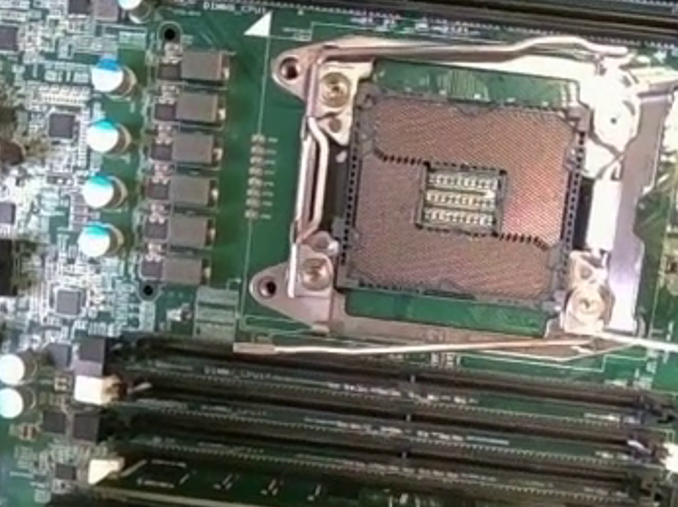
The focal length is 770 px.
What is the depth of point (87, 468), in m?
0.211
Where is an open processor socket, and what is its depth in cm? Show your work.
Pixel: (447, 206)
Edges: (445, 46), (445, 296)
Size in pixels = 296 - 46 = 250 px
Physical size: about 6.3 cm
Depth = focal length * physical size / size in pixels = 770 * 6.3 / 250 = 19.4 cm
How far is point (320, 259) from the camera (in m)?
0.196
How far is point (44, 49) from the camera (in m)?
0.198
